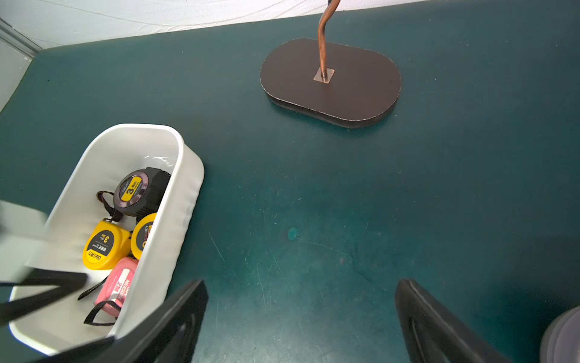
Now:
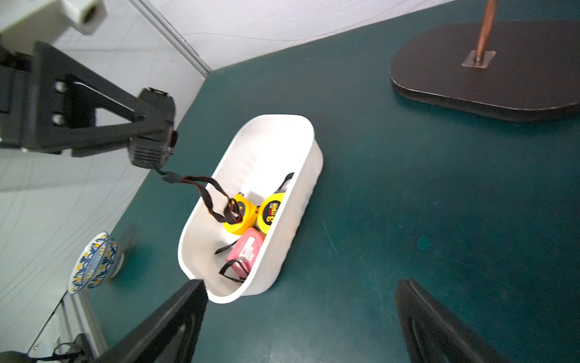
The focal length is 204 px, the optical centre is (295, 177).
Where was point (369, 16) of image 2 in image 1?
[241, 15]
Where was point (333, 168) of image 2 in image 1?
[215, 176]
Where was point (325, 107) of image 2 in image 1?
[204, 110]
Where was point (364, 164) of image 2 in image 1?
[244, 169]
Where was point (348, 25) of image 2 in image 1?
[222, 20]
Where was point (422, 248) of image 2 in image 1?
[291, 238]
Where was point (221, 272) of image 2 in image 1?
[88, 321]
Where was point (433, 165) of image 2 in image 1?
[297, 165]
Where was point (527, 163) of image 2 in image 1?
[353, 160]
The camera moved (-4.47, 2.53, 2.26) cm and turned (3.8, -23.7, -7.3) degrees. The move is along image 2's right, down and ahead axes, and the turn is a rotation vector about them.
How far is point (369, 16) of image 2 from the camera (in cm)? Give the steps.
Same point in image 1: (241, 15)
Lens distortion: small, but non-square pixels can throw off triangulation
Estimated depth ≈ 42.8 cm
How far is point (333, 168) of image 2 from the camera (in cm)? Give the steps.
Same point in image 1: (215, 176)
Lens distortion: small
Without the rotation = (215, 176) rotated by (-3.8, 23.7, 7.3) degrees = (303, 185)
Parallax in x = 303 - 333 = -30 px
Pixels from centre = 303 - 295 = 8 px
Depth = (focal length * move right - pixels from centre * move ahead) / parallax = (204 * (-4.47) - 8 * 2.26) / (-30) = (-911.88 - 18.08) / (-30) = -929.96 / (-30) = 31.0 cm
